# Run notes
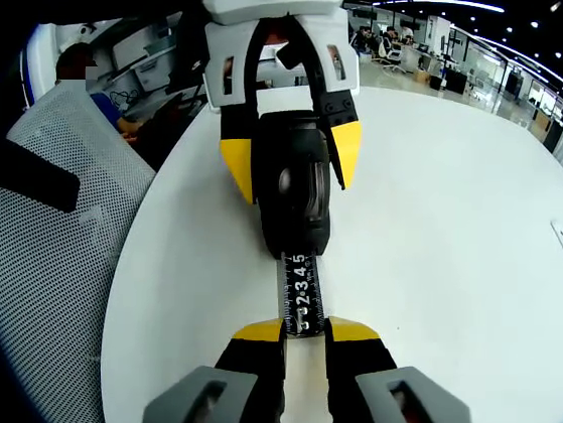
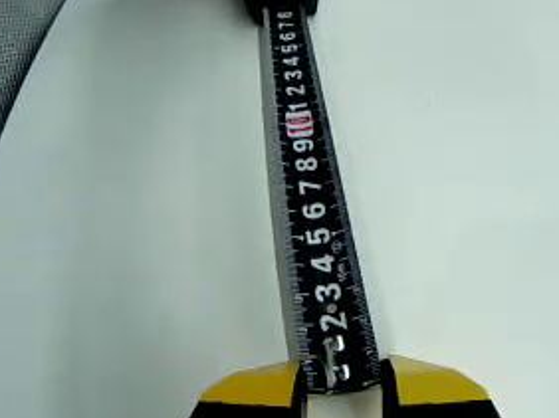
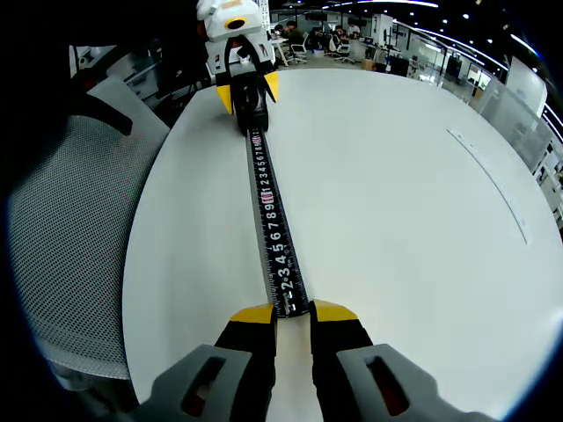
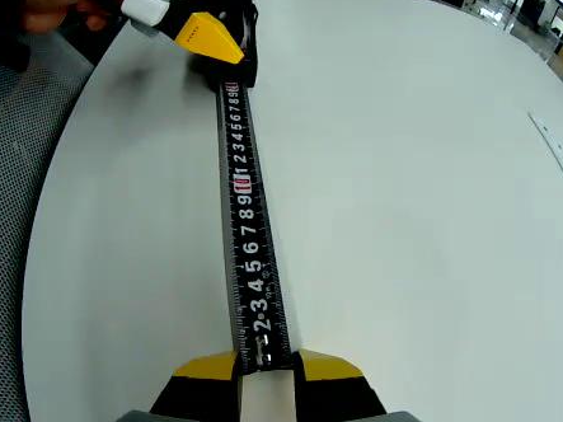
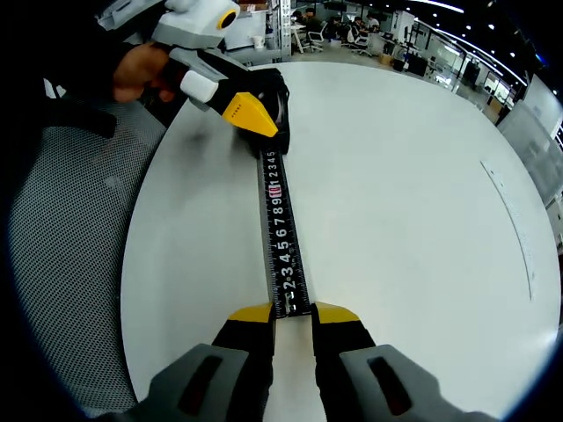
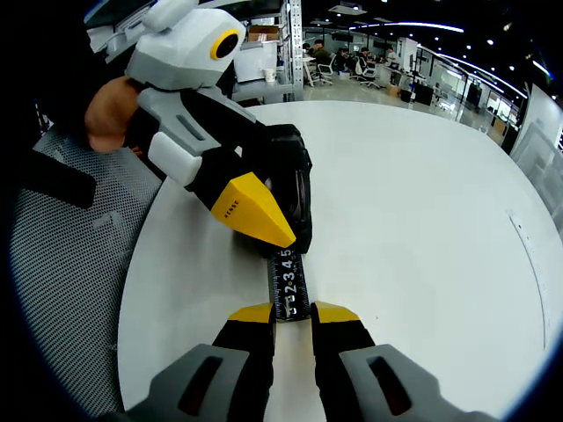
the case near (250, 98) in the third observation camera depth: 208 millimetres
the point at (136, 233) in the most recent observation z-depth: 190 millimetres
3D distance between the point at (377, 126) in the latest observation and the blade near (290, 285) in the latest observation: 352 millimetres
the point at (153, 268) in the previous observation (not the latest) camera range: 140 millimetres
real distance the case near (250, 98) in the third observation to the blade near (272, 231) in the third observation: 183 millimetres
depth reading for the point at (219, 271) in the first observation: 153 millimetres
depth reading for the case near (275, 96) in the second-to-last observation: 152 millimetres
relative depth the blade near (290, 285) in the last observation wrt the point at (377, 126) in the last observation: -197 millimetres
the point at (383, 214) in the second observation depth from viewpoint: 155 millimetres
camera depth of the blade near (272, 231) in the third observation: 148 millimetres
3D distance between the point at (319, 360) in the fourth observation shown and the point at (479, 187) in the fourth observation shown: 189 millimetres
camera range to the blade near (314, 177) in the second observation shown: 153 millimetres
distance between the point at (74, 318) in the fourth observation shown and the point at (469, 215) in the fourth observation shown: 281 millimetres
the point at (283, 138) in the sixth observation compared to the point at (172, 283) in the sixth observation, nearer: The point at (283, 138) in the sixth observation
